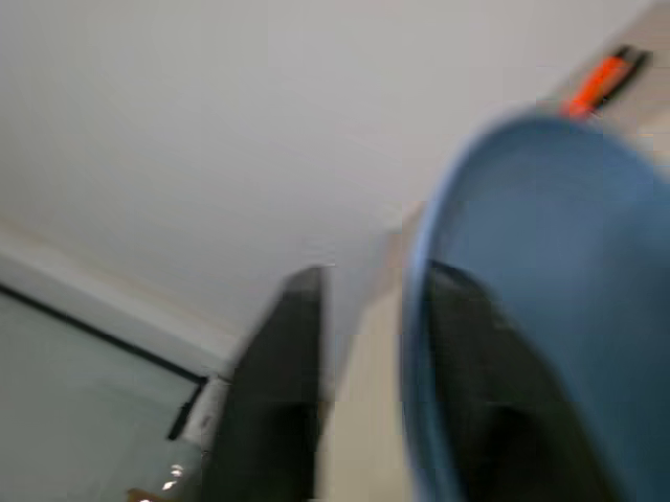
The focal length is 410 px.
Taking the spot at pixel x=412, y=346 as the reference, the spot at pixel x=275, y=166 is farther away by 73.8 cm.
The distance from the camera to the spot at pixel x=267, y=159 is 81.3 cm.
The distance from the camera to the spot at pixel x=431, y=388 comes out to 7.8 cm.
In this image, the depth of the spot at pixel x=181, y=132 is roughly 81.5 cm.
Measured from the camera, the spot at pixel x=429, y=477 is 7.6 cm away.
The direct distance between the spot at pixel x=436, y=464 and the spot at pixel x=412, y=346 works out to 2.2 cm.
